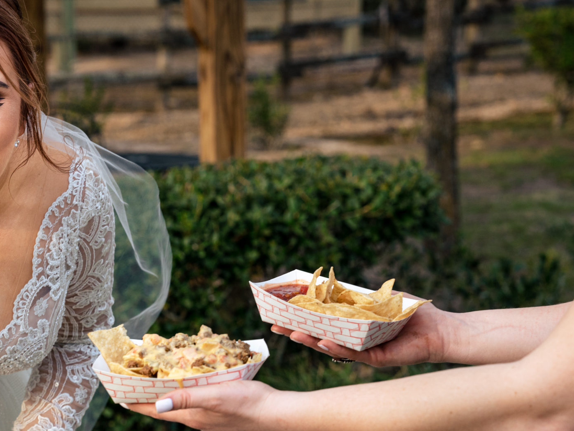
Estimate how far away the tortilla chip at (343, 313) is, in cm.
186.3
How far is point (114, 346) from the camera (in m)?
1.865
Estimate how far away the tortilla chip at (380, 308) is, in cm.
190.6
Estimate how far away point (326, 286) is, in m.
1.989
